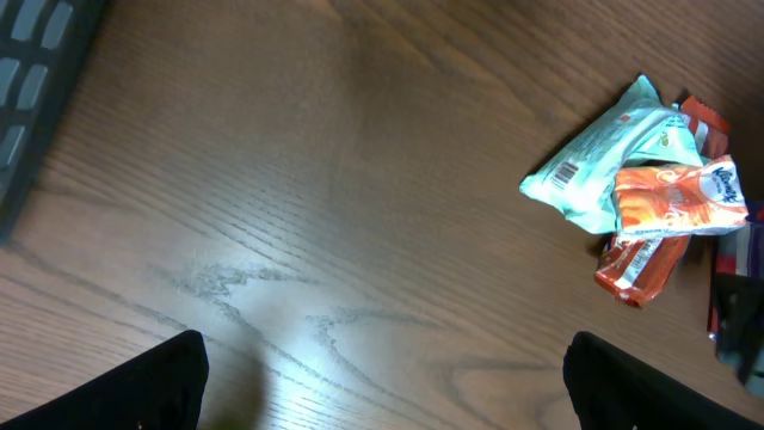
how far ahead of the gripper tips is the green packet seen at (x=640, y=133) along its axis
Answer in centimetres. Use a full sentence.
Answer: The approach-axis offset between the TCP and the green packet seen at (x=640, y=133) is 19.1 centimetres.
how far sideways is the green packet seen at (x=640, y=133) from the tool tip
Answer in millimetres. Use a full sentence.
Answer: The sideways correction needed to align the end effector with the green packet seen at (x=640, y=133) is 175 millimetres to the right.
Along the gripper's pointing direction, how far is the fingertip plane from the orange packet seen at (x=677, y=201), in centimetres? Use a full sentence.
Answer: Measured along the approach axis, the fingertips are short of the orange packet seen at (x=677, y=201) by 17.0 centimetres.
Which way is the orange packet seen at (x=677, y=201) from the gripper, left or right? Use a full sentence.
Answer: To center on the orange packet seen at (x=677, y=201), the arm must translate right.
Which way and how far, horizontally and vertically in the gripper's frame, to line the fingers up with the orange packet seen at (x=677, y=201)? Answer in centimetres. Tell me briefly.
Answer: It's 20.0 centimetres to the right and 3.4 centimetres down.
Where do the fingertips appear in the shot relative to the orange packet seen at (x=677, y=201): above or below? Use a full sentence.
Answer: The fingertips appear below the orange packet seen at (x=677, y=201) in the shot.
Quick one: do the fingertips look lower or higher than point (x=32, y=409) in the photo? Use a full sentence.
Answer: The fingertips are higher in the photo.
